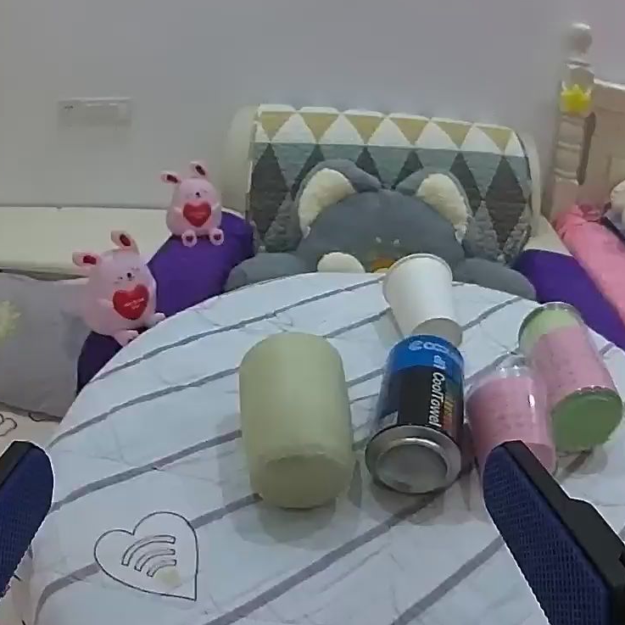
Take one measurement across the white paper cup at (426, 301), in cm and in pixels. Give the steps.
Real span ≈ 5.8 cm
Edges: (391, 308), (452, 297)
Span in pixels = √((452 − 391)² + (308 − 297)²) = 62 px
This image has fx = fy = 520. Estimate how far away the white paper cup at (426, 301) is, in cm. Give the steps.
Depth = focal length × real span ÷ span in pixels = 520 × 5.8 ÷ 62 = 48.6 cm
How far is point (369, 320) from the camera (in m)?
0.518
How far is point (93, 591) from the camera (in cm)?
25.3
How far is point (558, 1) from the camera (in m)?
0.979
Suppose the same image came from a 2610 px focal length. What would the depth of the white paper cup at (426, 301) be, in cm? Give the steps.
Depth = focal length × real span ÷ span in pixels = 2610 × 5.8 ÷ 62 = 244.2 cm
